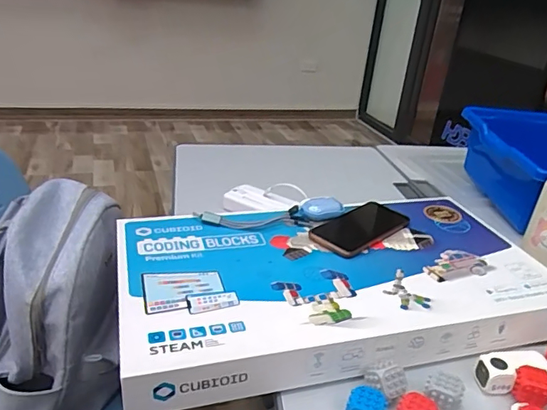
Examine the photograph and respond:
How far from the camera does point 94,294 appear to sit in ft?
2.16

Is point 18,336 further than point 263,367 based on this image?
Yes

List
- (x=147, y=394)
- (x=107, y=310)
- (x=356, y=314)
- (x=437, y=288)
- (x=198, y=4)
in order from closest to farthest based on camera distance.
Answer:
(x=147, y=394)
(x=356, y=314)
(x=437, y=288)
(x=107, y=310)
(x=198, y=4)

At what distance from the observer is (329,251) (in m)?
0.64

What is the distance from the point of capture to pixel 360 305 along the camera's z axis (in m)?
0.54

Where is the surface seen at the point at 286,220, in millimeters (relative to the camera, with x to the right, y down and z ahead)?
(19, 23, 697)

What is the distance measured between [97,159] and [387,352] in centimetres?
220.2

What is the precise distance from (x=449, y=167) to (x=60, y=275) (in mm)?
862

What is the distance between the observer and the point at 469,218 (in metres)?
0.77

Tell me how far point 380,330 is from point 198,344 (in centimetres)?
19.1

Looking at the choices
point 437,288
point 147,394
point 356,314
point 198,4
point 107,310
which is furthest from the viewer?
point 198,4

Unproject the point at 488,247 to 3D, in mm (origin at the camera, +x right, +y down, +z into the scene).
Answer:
(310, 62, 680)

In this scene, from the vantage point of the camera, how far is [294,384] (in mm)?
485

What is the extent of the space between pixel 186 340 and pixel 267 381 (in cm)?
9.2

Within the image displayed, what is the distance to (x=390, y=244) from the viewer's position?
0.67 m

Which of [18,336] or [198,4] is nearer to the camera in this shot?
[18,336]

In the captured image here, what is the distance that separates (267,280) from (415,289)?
182 millimetres

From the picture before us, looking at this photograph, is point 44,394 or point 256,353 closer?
point 256,353

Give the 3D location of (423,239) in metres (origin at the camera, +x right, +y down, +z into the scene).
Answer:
(0.221, 0.051, 0.696)

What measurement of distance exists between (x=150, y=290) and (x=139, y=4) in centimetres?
237.6

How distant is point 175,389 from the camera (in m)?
0.44

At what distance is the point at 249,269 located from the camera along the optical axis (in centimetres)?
59.3

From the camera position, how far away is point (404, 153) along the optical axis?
1.21 m
